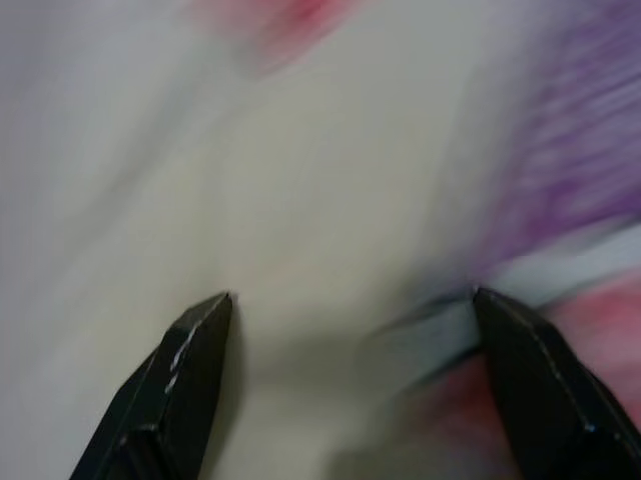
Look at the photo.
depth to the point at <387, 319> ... 110 millimeters
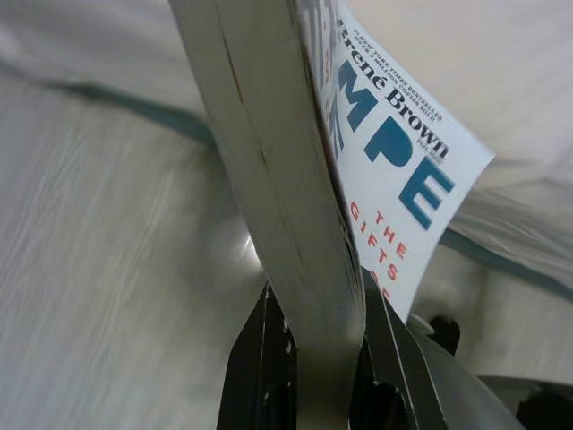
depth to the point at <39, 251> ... 641 millimeters
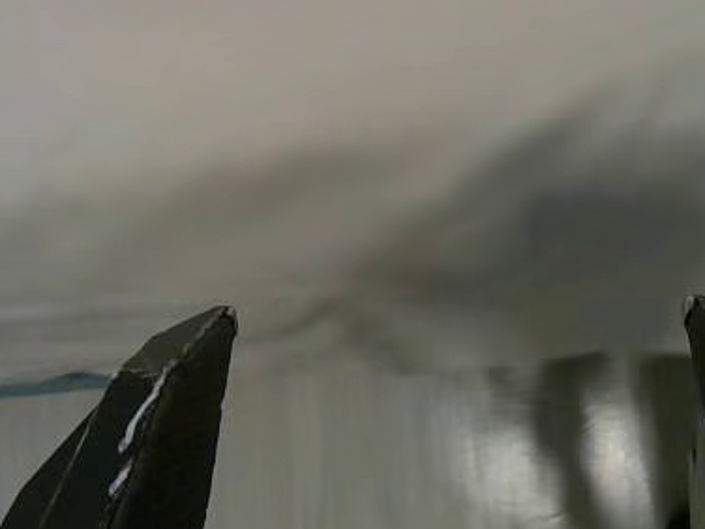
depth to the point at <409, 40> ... 163 millimeters
